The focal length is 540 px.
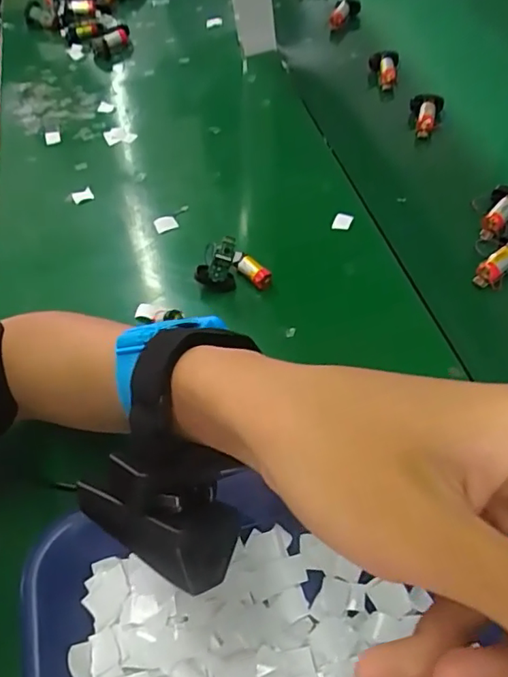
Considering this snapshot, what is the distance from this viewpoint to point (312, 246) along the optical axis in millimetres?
485

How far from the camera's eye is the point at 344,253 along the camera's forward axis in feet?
1.575

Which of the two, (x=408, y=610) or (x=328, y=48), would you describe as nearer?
(x=408, y=610)

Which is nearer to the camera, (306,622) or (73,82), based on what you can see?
(306,622)

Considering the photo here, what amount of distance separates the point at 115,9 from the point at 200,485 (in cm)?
79.5

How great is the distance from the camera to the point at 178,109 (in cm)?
60.0

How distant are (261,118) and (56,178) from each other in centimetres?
23.1

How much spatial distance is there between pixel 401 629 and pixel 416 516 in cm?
19.9

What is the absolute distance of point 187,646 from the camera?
0.288 meters

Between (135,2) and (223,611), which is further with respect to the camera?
(135,2)

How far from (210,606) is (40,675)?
0.296ft

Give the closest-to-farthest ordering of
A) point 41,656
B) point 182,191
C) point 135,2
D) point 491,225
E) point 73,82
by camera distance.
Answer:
point 41,656
point 491,225
point 182,191
point 73,82
point 135,2

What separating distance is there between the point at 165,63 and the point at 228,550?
64.8cm

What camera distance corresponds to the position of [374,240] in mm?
472

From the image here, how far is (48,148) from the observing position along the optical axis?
23.20 inches

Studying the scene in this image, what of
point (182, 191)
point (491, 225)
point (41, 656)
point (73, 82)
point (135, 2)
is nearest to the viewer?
point (41, 656)

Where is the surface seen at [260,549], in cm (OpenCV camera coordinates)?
(0.4, 12.5, 31.9)

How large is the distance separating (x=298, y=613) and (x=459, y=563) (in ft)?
0.658

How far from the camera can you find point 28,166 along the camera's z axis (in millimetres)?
576

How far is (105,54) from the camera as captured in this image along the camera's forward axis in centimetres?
69.9

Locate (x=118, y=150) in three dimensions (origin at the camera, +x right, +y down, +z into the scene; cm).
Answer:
(-14.6, -20.3, 58.2)

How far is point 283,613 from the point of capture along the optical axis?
11.70 inches

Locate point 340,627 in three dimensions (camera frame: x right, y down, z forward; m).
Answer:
(0.047, 0.156, 0.291)
